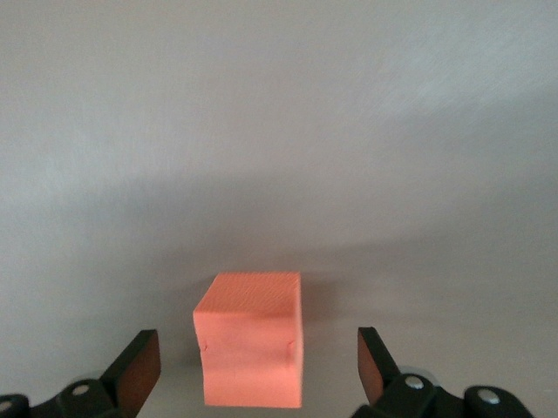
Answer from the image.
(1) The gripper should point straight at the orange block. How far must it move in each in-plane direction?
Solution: Left by 0.006 m; up by 0.003 m
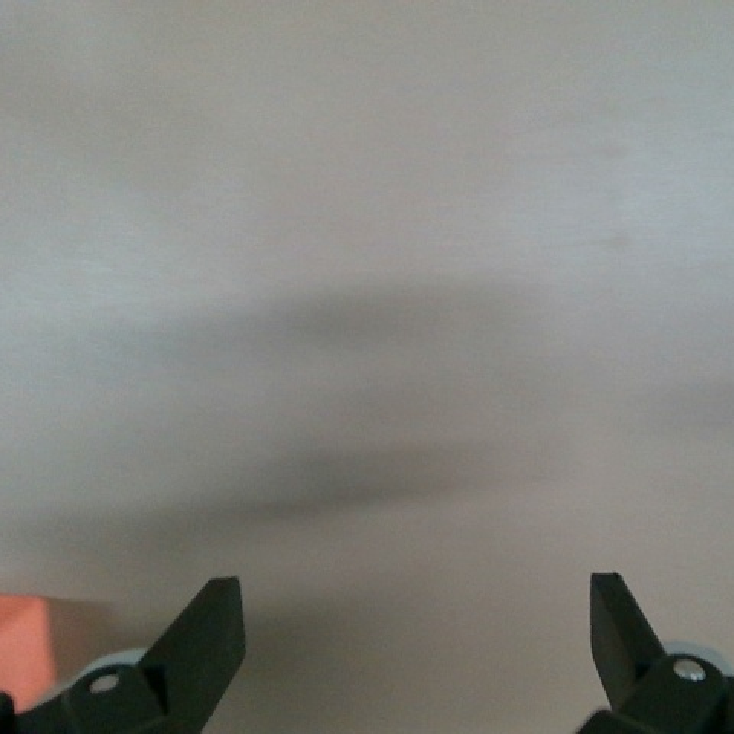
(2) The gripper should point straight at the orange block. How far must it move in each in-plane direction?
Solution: Left by 0.271 m; down by 0.146 m
